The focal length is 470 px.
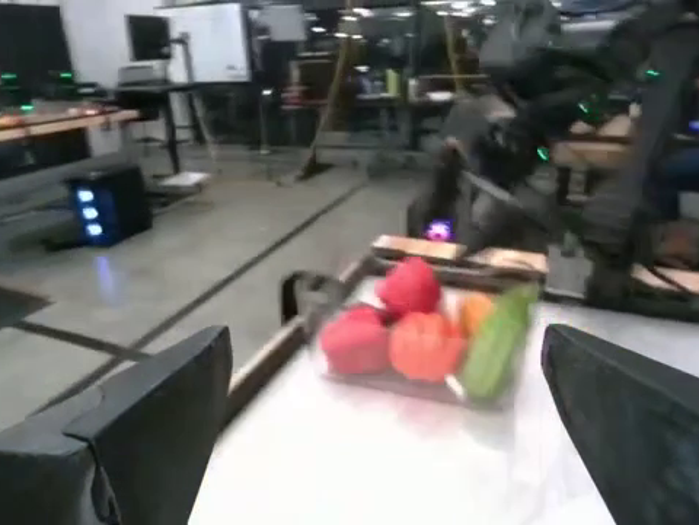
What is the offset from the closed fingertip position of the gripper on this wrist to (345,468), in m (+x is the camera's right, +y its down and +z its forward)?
(-0.012, 0.170, 0.323)

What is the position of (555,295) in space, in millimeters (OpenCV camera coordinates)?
(304, 48, 697)

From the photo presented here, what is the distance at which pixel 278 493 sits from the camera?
0.408m

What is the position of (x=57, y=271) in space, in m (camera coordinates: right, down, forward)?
(-1.892, 0.061, 3.012)

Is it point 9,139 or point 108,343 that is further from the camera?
point 9,139

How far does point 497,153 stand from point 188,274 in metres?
2.737

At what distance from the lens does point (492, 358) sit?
0.487m

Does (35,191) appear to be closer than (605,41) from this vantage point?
No

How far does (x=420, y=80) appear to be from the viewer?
439.0 centimetres

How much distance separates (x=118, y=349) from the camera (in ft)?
7.159

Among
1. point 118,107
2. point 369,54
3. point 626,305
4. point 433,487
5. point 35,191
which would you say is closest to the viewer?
point 433,487

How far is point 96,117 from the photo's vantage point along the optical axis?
3365 millimetres

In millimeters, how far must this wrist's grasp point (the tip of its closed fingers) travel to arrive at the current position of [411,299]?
455

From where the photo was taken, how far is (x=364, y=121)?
4.811 m

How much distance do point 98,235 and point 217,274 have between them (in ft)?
3.663

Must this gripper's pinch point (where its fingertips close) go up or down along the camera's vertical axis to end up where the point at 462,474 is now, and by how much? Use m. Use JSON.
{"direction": "down", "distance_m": 0.171}

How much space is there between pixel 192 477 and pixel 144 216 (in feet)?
12.728

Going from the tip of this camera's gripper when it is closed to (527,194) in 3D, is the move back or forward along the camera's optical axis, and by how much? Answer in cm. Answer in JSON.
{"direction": "forward", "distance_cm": 32.7}

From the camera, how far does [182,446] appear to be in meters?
0.081

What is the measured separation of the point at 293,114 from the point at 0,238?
9.299ft

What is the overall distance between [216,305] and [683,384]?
8.565 ft

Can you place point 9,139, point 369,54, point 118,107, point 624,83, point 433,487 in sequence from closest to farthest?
point 433,487, point 624,83, point 9,139, point 118,107, point 369,54

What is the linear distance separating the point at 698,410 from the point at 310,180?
502.3 centimetres

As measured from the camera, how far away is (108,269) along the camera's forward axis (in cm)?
302.0

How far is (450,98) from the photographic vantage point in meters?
4.294

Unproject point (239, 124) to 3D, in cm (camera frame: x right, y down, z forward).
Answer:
(-118.5, -148.2, 507.2)
